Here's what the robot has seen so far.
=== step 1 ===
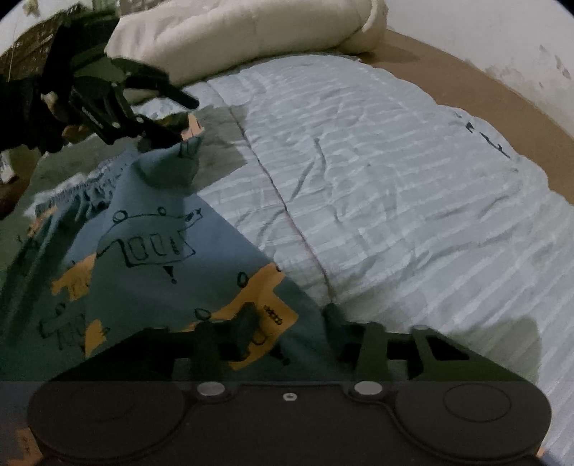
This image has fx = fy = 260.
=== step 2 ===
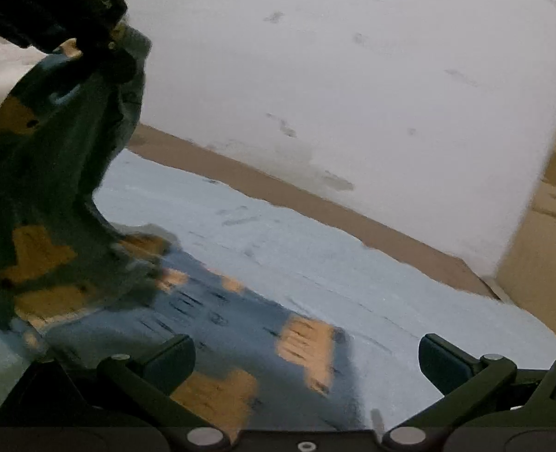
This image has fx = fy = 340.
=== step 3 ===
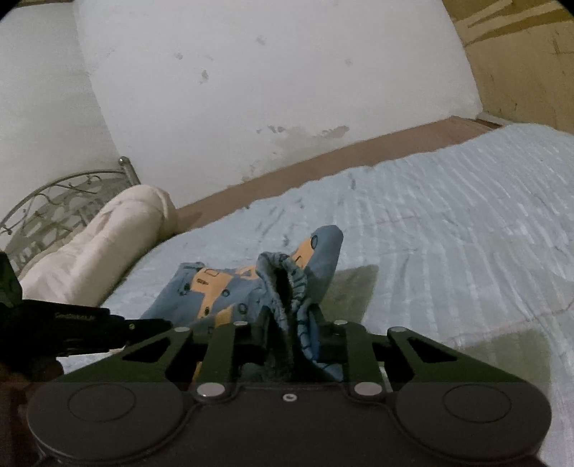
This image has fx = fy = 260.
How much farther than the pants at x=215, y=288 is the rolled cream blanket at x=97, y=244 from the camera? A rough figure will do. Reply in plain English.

41 centimeters more distance.

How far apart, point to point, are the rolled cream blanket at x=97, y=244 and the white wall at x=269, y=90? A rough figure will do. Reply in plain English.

Just about 113 centimeters.

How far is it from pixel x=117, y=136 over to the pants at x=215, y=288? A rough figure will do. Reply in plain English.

Roughly 210 centimeters in a straight line.

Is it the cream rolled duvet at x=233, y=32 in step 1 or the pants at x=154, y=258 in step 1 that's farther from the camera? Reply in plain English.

The cream rolled duvet is further.

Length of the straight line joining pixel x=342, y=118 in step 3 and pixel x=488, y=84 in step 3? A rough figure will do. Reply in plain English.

I'd say 77 centimeters.

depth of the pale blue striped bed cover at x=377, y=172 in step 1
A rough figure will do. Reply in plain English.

Roughly 23 centimeters from the viewpoint.

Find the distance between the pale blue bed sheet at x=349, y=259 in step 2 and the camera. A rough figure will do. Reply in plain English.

Around 53 centimeters.

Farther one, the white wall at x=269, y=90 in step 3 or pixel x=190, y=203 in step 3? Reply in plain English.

The more distant is pixel x=190, y=203 in step 3.

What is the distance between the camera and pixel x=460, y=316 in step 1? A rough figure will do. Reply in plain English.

14 centimeters.

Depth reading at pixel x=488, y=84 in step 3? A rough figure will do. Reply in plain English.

It's 78 centimeters away.

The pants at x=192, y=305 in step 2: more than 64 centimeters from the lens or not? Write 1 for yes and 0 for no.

0

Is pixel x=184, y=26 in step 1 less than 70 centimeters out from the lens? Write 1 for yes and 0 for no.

1

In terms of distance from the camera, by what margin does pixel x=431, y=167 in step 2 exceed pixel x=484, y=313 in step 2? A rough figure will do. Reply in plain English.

82 centimeters more distance.

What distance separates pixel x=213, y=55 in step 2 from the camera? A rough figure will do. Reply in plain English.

Maybe 152 centimeters.

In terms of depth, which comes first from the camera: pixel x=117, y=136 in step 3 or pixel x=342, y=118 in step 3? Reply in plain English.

Pixel x=342, y=118 in step 3.

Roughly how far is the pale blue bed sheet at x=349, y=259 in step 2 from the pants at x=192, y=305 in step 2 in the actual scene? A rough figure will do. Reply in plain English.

About 32 centimeters apart.

